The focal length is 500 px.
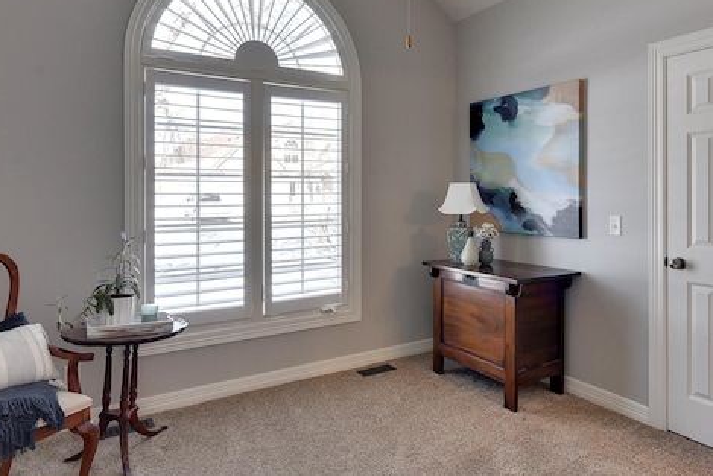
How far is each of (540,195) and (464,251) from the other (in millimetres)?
677

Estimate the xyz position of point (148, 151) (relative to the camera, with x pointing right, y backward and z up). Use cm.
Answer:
(-124, -308, 53)

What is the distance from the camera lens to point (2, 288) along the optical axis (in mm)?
2883

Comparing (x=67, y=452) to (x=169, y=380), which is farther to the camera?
(x=169, y=380)

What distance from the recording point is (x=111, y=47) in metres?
2.98

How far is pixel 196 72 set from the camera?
10.4ft

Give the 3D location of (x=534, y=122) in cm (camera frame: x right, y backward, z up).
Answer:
(128, -343, 83)

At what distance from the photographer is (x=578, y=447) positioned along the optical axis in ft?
8.57

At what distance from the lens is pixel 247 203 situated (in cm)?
339

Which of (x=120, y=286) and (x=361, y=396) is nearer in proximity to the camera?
(x=120, y=286)

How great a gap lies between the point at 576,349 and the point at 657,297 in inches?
28.2

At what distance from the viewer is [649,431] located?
9.07 feet

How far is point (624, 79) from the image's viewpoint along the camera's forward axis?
285 centimetres

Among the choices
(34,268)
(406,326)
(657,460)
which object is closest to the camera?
(657,460)

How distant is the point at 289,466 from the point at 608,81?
9.36 ft

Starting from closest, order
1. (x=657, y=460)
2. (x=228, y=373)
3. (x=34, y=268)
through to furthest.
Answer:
(x=657, y=460), (x=34, y=268), (x=228, y=373)

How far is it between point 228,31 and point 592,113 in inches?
95.9

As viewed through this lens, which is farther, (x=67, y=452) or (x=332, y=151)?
(x=332, y=151)

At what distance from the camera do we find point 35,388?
226 cm

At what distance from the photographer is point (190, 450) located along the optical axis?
275 cm

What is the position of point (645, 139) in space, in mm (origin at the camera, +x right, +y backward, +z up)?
(1695, -2756, 579)

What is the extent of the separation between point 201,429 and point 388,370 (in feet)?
4.65

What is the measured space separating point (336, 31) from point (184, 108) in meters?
1.25
